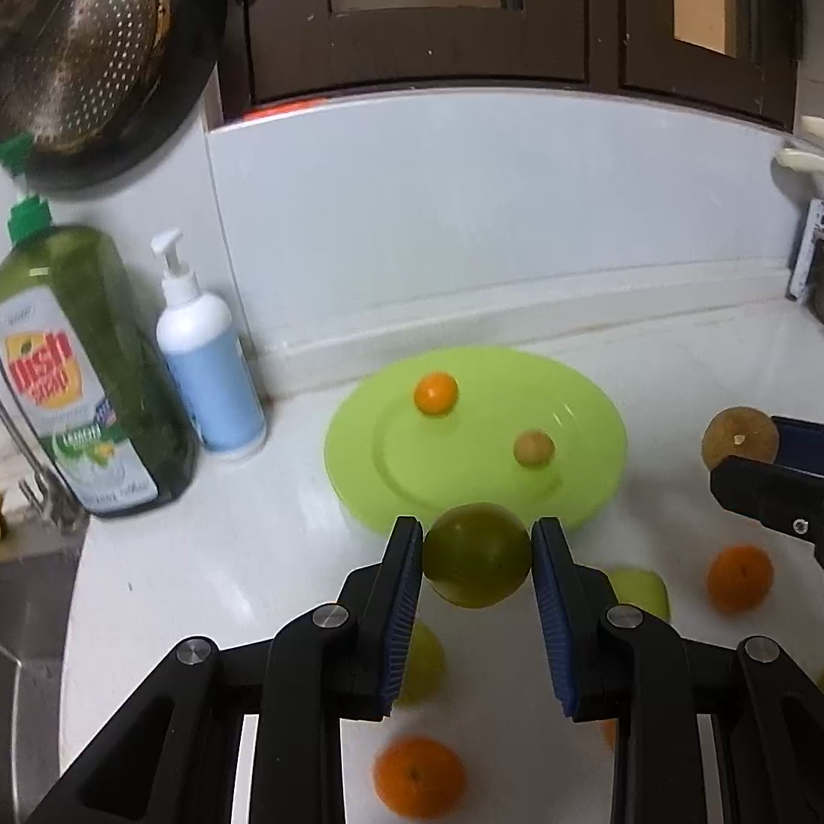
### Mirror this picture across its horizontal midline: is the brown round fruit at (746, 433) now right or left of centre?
Right.

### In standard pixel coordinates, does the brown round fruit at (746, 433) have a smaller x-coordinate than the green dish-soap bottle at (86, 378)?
No.

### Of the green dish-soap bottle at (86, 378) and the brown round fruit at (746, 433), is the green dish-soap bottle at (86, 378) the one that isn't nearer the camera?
Yes.

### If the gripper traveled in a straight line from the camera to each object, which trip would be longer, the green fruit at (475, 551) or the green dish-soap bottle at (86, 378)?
The green dish-soap bottle.

